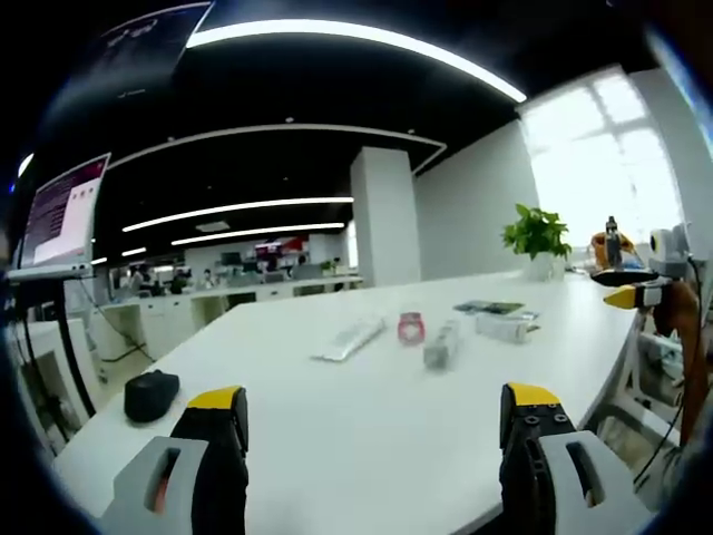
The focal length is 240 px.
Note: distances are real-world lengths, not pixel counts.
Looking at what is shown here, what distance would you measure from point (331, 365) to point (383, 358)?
0.07 m

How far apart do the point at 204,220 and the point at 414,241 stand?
14.246ft

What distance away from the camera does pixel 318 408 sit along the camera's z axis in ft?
0.62

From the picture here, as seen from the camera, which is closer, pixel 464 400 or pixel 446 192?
pixel 464 400

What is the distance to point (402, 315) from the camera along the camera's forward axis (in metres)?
0.38

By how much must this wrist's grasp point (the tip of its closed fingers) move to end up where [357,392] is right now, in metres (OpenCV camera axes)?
(-0.008, 0.059, 0.091)

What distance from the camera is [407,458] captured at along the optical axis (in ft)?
0.39

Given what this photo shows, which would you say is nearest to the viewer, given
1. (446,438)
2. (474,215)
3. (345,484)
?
(345,484)

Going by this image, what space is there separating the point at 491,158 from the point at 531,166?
0.66 metres

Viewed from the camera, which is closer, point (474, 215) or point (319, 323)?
point (319, 323)

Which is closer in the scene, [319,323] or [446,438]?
[446,438]

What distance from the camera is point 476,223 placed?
2.96m

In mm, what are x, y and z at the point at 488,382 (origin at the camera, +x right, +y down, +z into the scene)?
(118, 99, 195)

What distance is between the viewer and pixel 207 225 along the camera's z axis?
4.25m

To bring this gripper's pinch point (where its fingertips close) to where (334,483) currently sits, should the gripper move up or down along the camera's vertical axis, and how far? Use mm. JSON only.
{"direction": "down", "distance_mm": 68}

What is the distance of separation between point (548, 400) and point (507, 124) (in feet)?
10.66

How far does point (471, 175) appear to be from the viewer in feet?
9.46

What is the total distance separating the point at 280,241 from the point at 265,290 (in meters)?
2.78

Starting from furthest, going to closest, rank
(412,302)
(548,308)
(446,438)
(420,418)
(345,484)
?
(412,302), (548,308), (420,418), (446,438), (345,484)

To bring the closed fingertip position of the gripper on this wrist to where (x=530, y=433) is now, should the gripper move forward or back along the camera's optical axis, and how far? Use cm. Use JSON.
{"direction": "back", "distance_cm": 6.9}

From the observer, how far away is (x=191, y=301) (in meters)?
2.07

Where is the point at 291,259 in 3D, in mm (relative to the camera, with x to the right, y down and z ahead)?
(-1662, -490, 4906)

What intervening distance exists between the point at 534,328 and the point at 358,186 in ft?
11.04

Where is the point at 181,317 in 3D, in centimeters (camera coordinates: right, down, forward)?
(-207.4, 39.0, 199.0)

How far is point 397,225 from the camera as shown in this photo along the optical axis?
3136mm

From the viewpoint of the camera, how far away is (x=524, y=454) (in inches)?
1.88

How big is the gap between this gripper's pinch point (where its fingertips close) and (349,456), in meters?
0.07
